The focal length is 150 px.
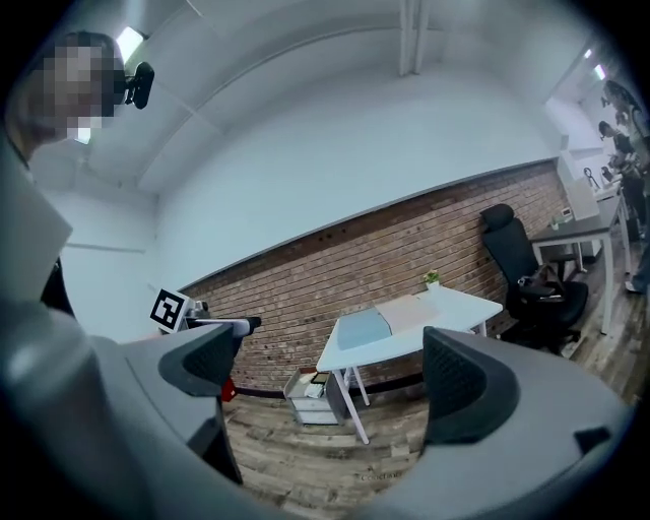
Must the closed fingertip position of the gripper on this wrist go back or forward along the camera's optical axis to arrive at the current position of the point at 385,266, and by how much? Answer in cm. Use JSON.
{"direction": "forward", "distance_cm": 95.8}

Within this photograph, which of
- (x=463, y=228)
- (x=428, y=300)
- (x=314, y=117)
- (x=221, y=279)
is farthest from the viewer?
(x=221, y=279)

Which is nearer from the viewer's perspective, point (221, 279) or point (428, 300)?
point (428, 300)

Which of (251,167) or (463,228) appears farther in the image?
(251,167)

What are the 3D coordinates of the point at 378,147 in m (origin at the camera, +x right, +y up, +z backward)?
(0.394, 0.808, -0.981)

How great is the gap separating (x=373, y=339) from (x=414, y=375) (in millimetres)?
858

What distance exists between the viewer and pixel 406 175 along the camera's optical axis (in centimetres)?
92.6

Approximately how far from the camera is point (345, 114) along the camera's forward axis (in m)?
1.05

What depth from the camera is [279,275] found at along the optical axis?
4.120 ft

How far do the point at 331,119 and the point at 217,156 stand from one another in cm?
131.0

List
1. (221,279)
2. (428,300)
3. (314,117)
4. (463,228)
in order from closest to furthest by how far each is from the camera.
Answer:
(428,300) → (463,228) → (314,117) → (221,279)

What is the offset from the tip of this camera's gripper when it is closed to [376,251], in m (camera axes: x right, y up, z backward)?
(0.376, 0.084, -0.980)

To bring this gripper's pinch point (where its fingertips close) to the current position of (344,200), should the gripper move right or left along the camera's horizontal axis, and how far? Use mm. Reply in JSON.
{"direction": "right", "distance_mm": 139}

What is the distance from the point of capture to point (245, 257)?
118.8cm

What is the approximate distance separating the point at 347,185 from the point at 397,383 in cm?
160.3

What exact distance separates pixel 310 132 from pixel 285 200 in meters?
0.66

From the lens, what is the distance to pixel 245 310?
1327mm

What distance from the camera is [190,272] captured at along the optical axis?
4.502 feet

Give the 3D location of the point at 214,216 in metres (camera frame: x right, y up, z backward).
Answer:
(-1.093, 0.383, -1.304)

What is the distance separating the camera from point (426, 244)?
1.00 meters

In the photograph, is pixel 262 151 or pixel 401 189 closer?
pixel 401 189

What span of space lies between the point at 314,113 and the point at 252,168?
77.0cm

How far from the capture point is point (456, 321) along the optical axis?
480 mm

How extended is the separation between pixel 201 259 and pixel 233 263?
0.47 m

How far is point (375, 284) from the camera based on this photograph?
1.07m

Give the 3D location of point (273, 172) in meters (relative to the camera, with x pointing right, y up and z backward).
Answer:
(-0.436, 0.703, -1.166)

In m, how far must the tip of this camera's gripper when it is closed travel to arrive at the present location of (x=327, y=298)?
1.08
